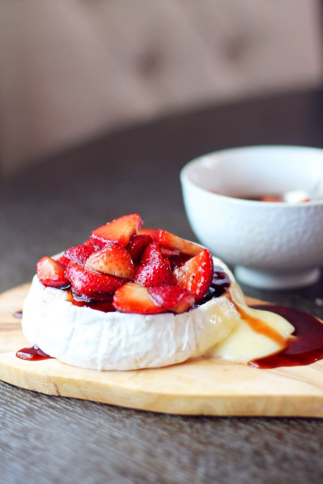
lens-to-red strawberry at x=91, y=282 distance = 44.2 cm
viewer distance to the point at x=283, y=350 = 44.9 cm
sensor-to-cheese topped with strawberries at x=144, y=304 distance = 42.8 cm
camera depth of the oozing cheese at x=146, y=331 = 42.9 cm
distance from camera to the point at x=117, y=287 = 44.6 cm
